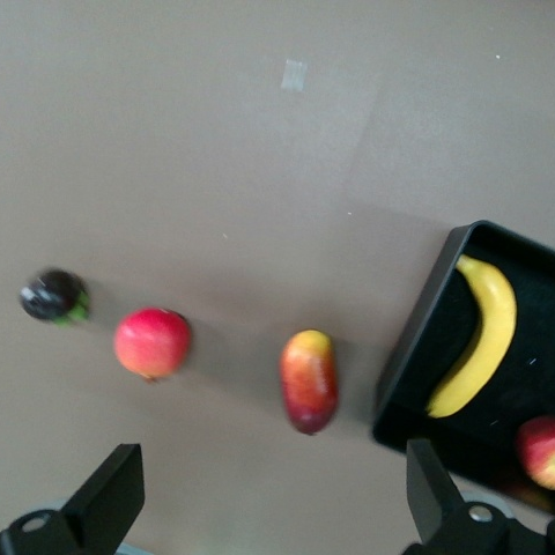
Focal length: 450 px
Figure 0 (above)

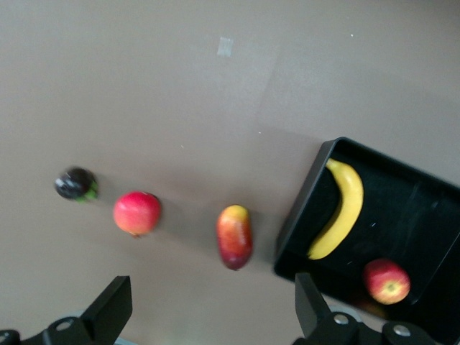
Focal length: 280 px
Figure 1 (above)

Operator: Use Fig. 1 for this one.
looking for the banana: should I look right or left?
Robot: Right
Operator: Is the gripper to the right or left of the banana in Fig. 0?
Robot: Left
